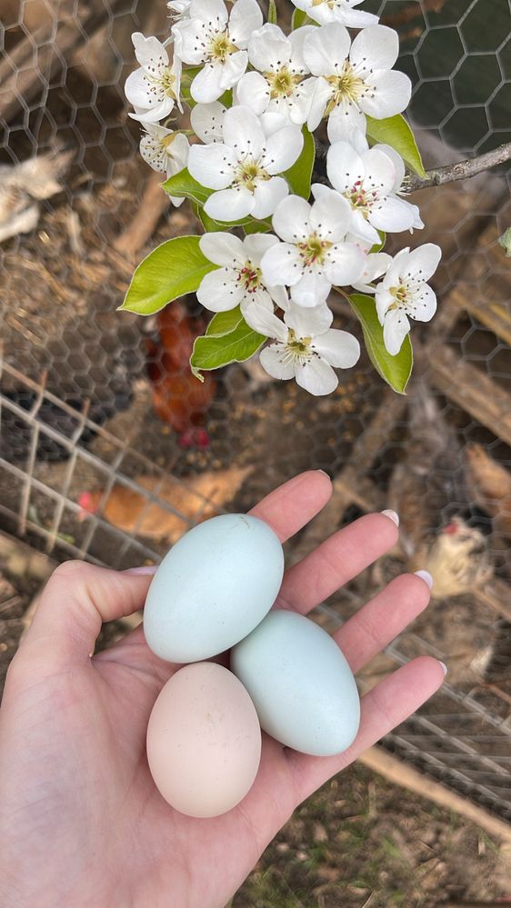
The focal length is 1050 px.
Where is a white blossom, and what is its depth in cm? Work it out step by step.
Pixel: (245, 166)
Endpoints: (207, 213), (286, 125)
Span in pixels = sqrt((286 - 207)^2 + (213 - 125)^2) = 118 px
True span ≈ 3.3 cm
Depth = focal length * true span / span in pixels = 1050 * 3.3 / 118 = 29.4 cm
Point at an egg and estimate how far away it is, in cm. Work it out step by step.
Pixel: (204, 741)
Endpoints: (204, 663), (204, 815)
Span in pixels = 815 - 663 = 152 px
True span ≈ 5.4 cm
Depth = focal length * true span / span in pixels = 1050 * 5.4 / 152 = 37.3 cm
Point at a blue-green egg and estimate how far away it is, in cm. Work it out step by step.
Pixel: (213, 588)
Endpoints: (156, 653), (267, 524)
Span in pixels = sqrt((267 - 156)^2 + (653 - 524)^2) = 170 px
True span ≈ 6.2 cm
Depth = focal length * true span / span in pixels = 1050 * 6.2 / 170 = 38.3 cm
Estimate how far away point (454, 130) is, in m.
0.467
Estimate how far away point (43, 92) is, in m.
0.537
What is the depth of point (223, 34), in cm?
29.9
